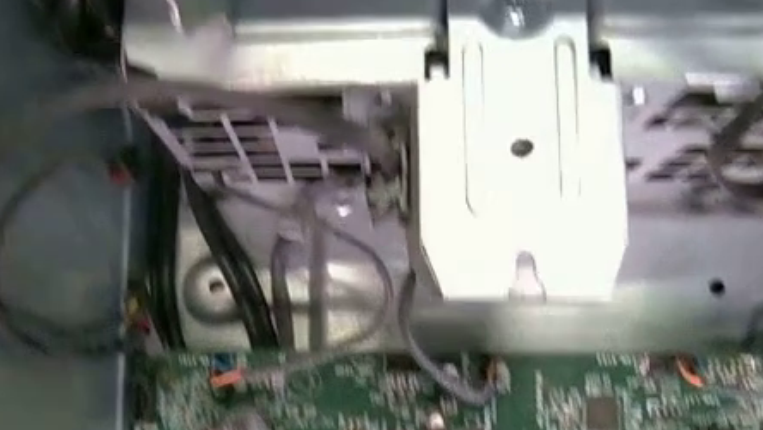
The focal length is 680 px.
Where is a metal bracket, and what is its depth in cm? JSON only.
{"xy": [519, 214], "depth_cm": 15.5}
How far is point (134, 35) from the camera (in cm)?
15.9
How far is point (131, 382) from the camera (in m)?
0.237
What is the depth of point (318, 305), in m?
0.248
